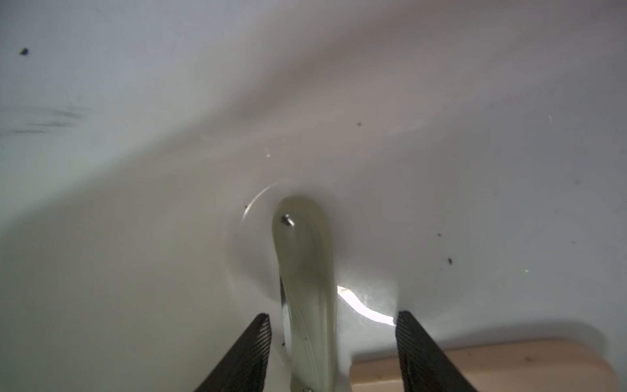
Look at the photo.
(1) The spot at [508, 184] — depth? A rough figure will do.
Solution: Around 7 cm.
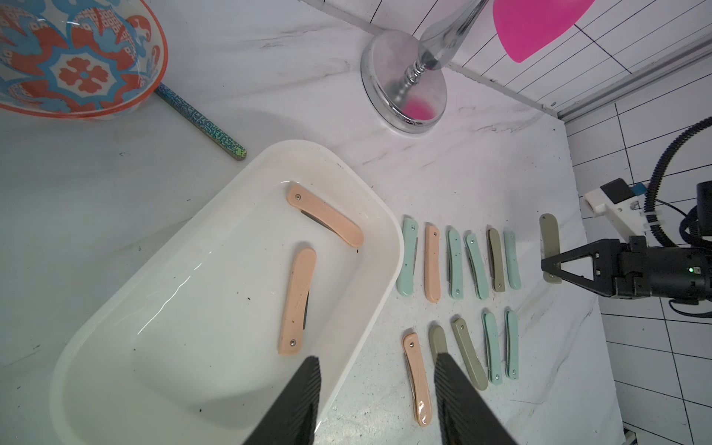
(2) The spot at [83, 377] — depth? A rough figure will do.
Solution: Around 14 cm.
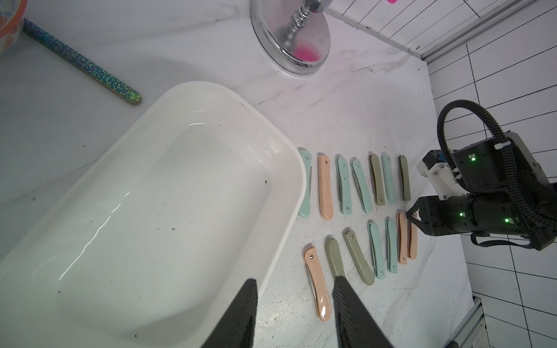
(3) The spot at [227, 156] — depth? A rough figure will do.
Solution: Around 25 cm.
